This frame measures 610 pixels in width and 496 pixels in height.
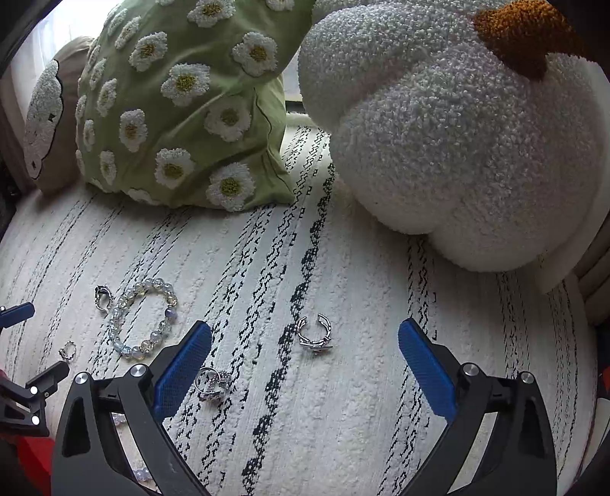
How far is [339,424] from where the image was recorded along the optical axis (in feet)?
0.397

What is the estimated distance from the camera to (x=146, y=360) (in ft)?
0.460

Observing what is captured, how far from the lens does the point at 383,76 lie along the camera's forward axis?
0.112 metres

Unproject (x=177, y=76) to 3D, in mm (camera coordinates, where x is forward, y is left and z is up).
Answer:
(140, 111, 156)

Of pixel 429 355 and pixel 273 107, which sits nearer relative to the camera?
pixel 429 355

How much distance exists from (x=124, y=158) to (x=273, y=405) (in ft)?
0.885

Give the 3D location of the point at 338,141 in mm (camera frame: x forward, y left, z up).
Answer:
(165, -27, 86)

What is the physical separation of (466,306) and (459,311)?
10mm

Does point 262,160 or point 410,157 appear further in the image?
point 262,160

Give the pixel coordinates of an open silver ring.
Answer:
(315, 333)

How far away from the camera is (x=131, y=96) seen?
14.5 cm

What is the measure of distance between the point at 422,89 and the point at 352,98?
54mm

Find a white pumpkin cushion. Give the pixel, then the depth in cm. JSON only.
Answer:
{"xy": [469, 153], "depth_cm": 10.1}

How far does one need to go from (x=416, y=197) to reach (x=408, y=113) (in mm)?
55

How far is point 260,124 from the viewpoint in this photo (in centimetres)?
21.3

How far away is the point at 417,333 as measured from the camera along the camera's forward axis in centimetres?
9.5

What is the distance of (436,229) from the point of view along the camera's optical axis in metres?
0.161

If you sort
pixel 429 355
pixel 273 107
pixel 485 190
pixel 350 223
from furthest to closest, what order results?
pixel 273 107, pixel 350 223, pixel 485 190, pixel 429 355

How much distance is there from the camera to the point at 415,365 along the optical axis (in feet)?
0.296
